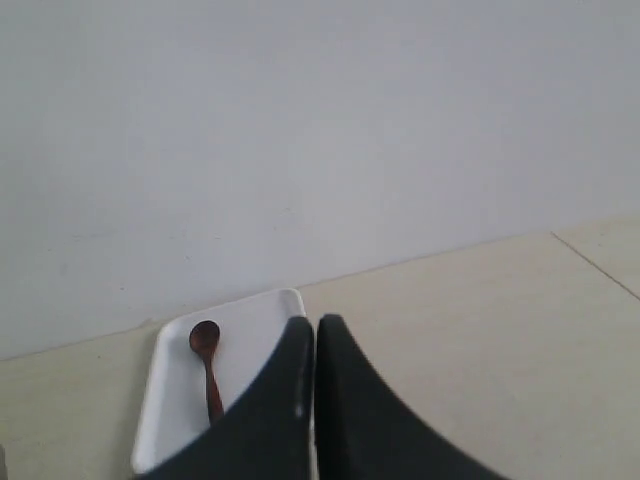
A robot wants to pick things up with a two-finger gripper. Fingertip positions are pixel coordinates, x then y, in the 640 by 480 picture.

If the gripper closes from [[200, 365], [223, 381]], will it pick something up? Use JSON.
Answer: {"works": false, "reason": "slips"}

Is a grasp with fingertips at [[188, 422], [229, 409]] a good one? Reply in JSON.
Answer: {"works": false, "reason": "off_balance"}

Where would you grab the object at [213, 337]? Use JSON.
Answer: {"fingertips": [[196, 374], [222, 366]]}

